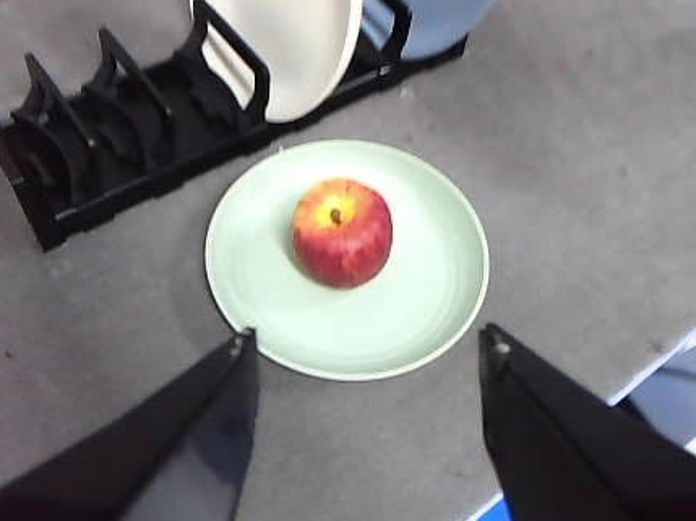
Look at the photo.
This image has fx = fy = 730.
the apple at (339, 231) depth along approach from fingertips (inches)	13
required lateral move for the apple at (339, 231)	left
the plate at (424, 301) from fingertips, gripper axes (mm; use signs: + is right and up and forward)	(+38, -178, +351)
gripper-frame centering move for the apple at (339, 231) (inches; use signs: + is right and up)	(-1, -5)
